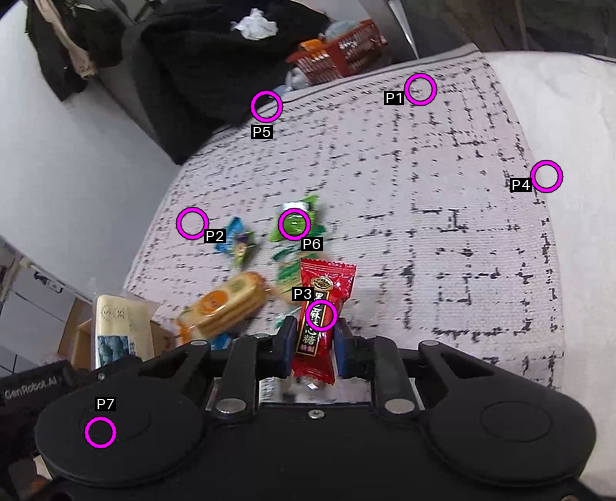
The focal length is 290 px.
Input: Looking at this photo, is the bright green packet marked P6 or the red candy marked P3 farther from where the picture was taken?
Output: The bright green packet.
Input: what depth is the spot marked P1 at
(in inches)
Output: 12.1 inches.
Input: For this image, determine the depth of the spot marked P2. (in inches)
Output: 16.9 inches.
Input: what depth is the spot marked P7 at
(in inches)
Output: 1.5 inches.
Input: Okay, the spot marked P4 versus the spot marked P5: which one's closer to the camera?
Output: The spot marked P4.
